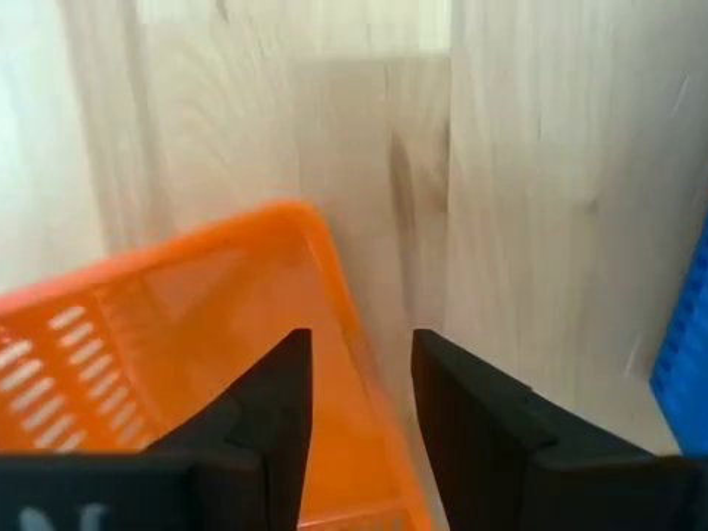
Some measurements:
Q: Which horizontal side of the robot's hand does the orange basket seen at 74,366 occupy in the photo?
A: Left.
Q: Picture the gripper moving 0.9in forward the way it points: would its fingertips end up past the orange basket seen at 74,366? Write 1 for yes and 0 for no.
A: 0
